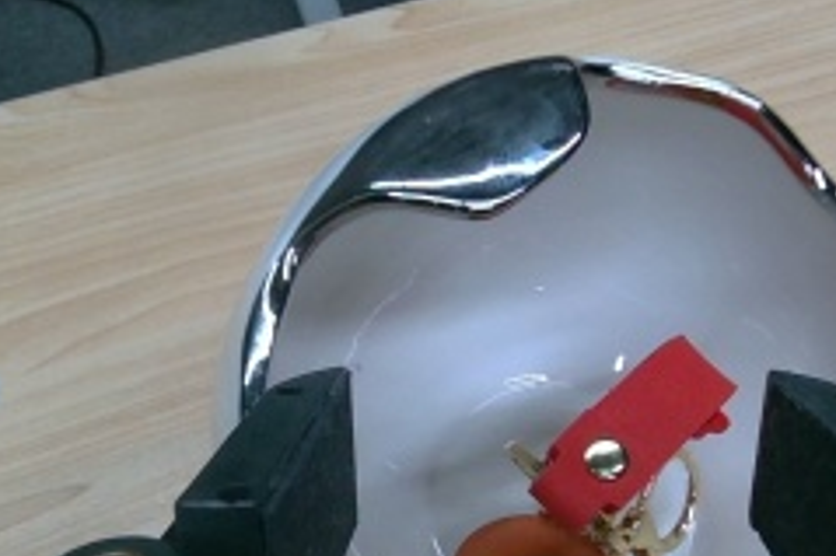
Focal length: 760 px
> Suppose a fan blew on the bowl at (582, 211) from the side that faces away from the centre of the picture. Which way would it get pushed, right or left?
left
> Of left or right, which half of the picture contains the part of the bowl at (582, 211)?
right
